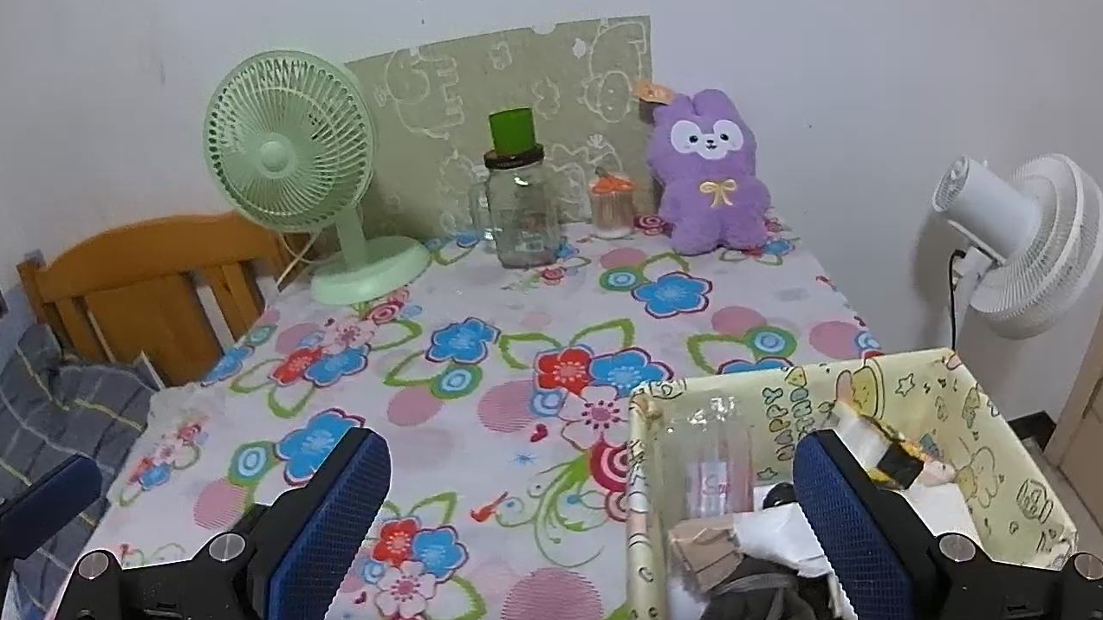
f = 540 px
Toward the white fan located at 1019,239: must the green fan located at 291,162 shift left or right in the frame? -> right
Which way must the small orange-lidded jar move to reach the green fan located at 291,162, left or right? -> left
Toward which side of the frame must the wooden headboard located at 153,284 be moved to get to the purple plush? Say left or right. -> right
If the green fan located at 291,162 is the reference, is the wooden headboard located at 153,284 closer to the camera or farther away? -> farther
